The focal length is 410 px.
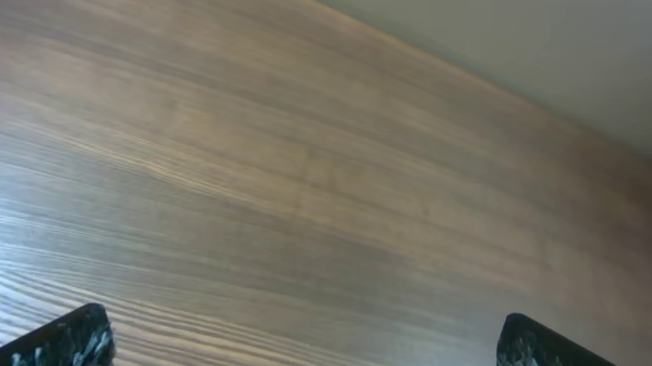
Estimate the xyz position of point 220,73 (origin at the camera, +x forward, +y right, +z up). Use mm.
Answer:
(493, -130, 134)

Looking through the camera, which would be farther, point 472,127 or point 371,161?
point 472,127

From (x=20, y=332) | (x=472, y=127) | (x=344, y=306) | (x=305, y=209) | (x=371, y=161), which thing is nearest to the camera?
(x=20, y=332)

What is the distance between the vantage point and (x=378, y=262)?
46.6 cm

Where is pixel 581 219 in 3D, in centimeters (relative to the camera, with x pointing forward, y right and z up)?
(66.9, 41.3, -6.0)

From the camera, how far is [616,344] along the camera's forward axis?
0.573 m

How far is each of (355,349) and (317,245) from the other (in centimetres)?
11.2

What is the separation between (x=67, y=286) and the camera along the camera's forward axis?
0.325m

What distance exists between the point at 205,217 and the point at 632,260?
690mm

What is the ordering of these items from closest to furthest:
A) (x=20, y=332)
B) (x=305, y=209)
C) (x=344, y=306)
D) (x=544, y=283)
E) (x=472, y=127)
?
(x=20, y=332) < (x=344, y=306) < (x=305, y=209) < (x=544, y=283) < (x=472, y=127)

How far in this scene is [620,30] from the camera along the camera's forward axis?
25.49 inches

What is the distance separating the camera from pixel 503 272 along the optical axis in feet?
1.781

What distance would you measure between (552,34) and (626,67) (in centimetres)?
15.7

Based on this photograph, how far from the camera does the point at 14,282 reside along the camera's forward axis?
311 mm

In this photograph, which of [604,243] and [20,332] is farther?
[604,243]

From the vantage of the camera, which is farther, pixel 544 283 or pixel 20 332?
pixel 544 283

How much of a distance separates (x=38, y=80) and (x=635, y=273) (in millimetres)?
867

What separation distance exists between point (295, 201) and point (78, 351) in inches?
14.84

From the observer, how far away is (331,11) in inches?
25.09

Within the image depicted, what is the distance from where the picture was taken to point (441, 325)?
0.465m

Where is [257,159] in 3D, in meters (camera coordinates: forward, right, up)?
(0.459, -0.078, 0.026)

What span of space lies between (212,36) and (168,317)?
34.6 centimetres

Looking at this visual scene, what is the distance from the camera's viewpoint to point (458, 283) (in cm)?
50.2
